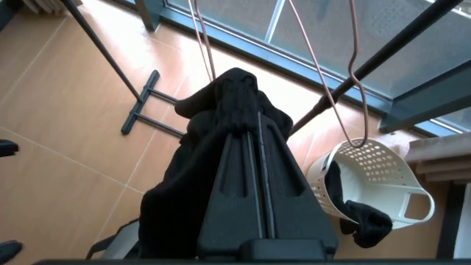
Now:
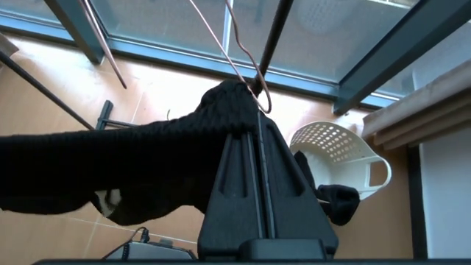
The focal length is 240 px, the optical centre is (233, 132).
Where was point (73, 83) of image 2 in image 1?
[126, 46]
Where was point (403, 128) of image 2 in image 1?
[456, 164]
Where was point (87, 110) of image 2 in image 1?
[135, 75]
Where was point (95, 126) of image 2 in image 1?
[140, 93]
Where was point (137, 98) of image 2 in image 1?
[183, 72]
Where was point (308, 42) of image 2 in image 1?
[375, 51]
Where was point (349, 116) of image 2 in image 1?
[395, 136]
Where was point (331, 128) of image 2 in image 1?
[377, 147]
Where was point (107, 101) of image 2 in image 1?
[155, 71]
